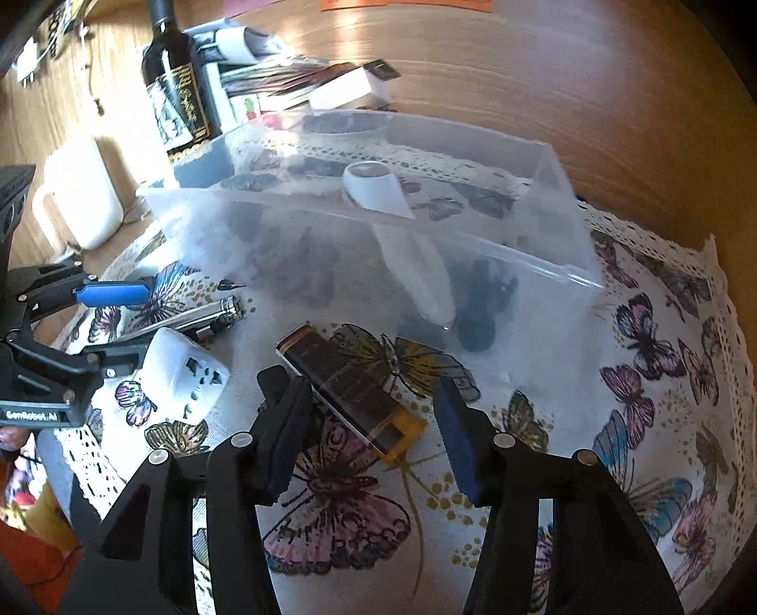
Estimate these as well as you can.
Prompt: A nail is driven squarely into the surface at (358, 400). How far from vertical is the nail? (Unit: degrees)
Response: 13

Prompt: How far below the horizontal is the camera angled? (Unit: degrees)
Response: 51

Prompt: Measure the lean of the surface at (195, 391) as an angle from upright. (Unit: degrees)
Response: 7

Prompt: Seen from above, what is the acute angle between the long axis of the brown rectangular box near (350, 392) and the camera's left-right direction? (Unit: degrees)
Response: 44

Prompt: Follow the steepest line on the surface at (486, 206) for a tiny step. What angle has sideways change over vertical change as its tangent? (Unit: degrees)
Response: 90

